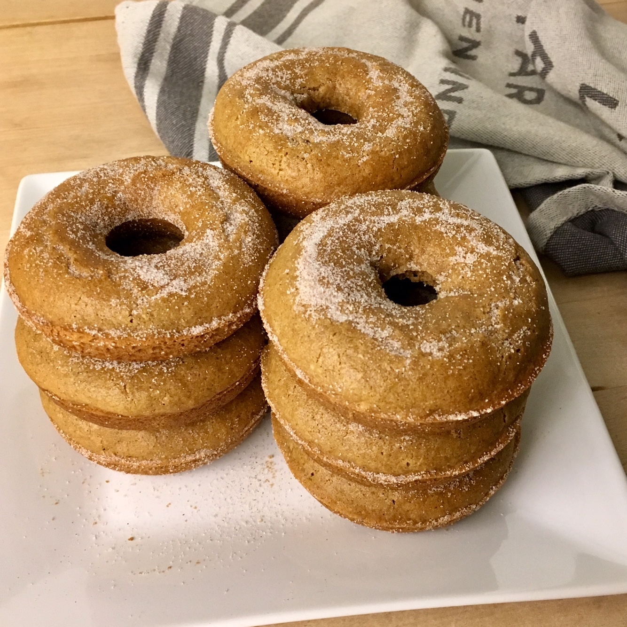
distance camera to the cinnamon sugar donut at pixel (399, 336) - 10.2 inches.
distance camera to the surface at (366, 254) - 11.0 inches.
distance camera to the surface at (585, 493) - 11.9 inches.
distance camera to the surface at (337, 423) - 10.9 inches.
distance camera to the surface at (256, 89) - 12.8 inches.
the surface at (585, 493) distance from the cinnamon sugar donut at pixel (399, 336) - 3.7 inches.
